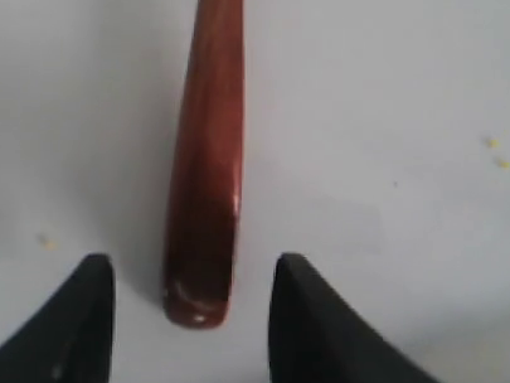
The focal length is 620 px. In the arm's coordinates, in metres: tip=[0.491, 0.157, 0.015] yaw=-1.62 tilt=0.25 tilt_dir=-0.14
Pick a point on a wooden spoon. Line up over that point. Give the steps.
Wooden spoon: pixel (213, 148)
Spot straight below the gripper: (194, 289)
Offset right in the image ≈ 0.003 m
Offset up in the image ≈ 0.028 m
Image right, in the arm's axes = (cos(yaw), sin(yaw)) = (cos(-1.62), sin(-1.62)) = (-0.049, -0.999)
Image up, in the arm's axes = (-sin(yaw), cos(yaw)) = (0.999, -0.049)
Move = offset right · image right + offset up · image up = 0.003 · (-0.049, -0.999) + 0.028 · (0.999, -0.049) = (0.028, -0.004) m
Goal = tip + move = (0.491, 0.157) + (0.028, -0.004) = (0.519, 0.153) m
Length of the move = √(0.028² + (-0.004)²) = 0.028 m
Lined up before the move (within 0.02 m)? 0.028 ≥ 0.02, so no
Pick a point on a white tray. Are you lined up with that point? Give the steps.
White tray: pixel (428, 47)
Spot straight below the gripper: (194, 289)
Offset right in the image ≈ 0.051 m
Offset up in the image ≈ 0.050 m
Image right, in the arm's axes = (cos(yaw), sin(yaw)) = (cos(-1.62), sin(-1.62)) = (-0.049, -0.999)
Image up, in the arm's axes = (-sin(yaw), cos(yaw)) = (0.999, -0.049)
Move = offset right · image right + offset up · image up = 0.051 · (-0.049, -0.999) + 0.050 · (0.999, -0.049) = (0.047, -0.053) m
Goal = tip + move = (0.491, 0.157) + (0.047, -0.053) = (0.538, 0.104) m
Length of the move = √(0.047² + (-0.053)²) = 0.071 m
Lined up (within 0.02 m)? 0.071 ≥ 0.02, so no
